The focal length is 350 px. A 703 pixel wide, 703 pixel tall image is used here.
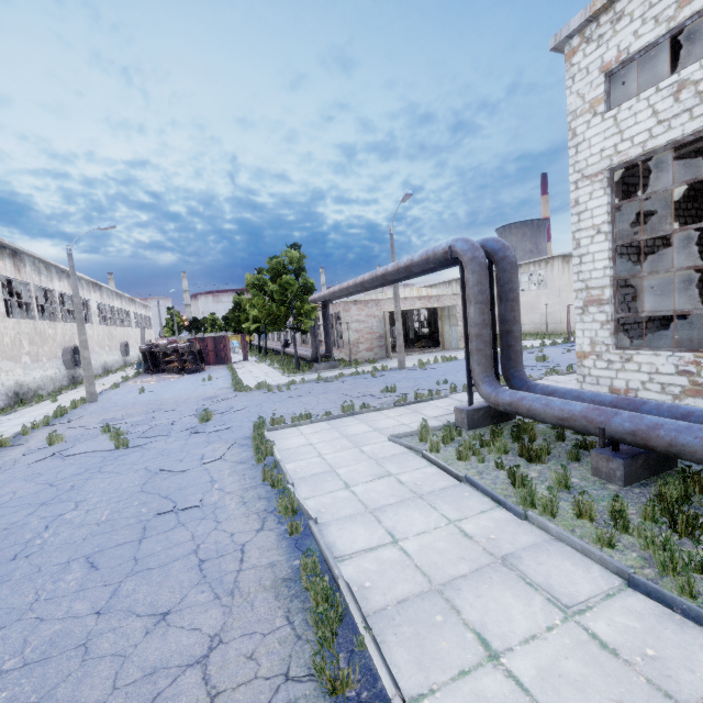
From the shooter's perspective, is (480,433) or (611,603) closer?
(611,603)

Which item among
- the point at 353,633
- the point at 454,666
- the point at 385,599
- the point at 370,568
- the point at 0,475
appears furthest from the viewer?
the point at 0,475

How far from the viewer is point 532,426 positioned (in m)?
8.62

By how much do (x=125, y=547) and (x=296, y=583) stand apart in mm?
3217

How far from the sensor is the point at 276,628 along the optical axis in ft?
12.8

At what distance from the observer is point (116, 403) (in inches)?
764

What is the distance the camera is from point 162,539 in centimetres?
583

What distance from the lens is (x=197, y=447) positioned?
10.5 meters

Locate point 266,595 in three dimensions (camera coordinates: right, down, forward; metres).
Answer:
(-1.04, 3.00, 4.31)

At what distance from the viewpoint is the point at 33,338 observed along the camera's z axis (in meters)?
23.9

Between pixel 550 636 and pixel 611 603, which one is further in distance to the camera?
pixel 611 603

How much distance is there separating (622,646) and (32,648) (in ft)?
20.3

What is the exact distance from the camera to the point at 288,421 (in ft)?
41.1

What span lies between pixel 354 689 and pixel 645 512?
187 inches

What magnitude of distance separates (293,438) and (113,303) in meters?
44.9

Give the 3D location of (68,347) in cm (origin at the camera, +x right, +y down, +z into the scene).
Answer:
(-2286, -31, 2841)

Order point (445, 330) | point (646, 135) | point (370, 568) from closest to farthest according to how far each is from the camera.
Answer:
1. point (370, 568)
2. point (646, 135)
3. point (445, 330)

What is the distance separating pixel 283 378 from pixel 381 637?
20283 millimetres

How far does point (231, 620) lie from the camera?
4.04m

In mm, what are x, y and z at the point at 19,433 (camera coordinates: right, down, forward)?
(-13360, 3290, 14133)

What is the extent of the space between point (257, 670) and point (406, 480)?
14.0 ft

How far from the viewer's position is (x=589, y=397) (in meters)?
7.66
